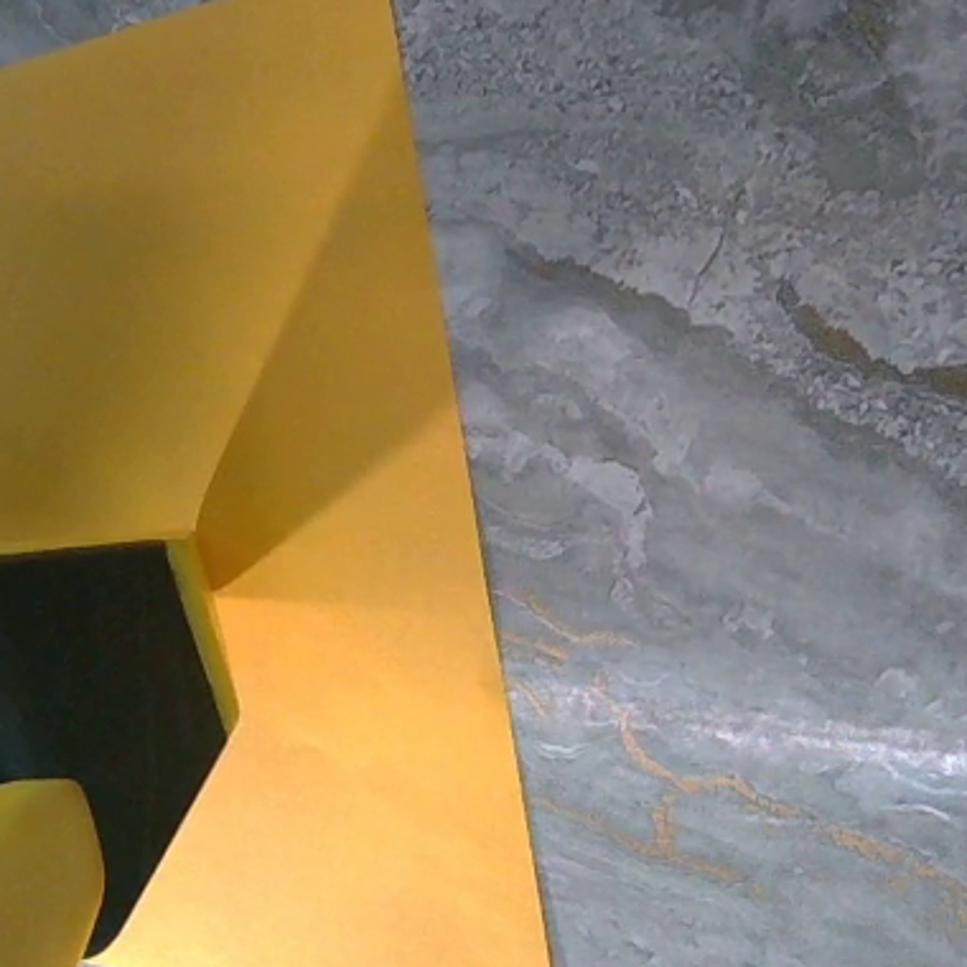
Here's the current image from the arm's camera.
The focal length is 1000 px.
[request] What's the approach distance from the fingertips to the orange-yellow paper at (100, 291)?
[reply] The approach depth from the fingertips to the orange-yellow paper at (100, 291) is about 4.4 inches.
[request] sideways + vertical offset from gripper axis to the orange-yellow paper at (100, 291)
[reply] The end effector points straight at the orange-yellow paper at (100, 291) after shifting 3.5 inches left and 0.8 inches up.
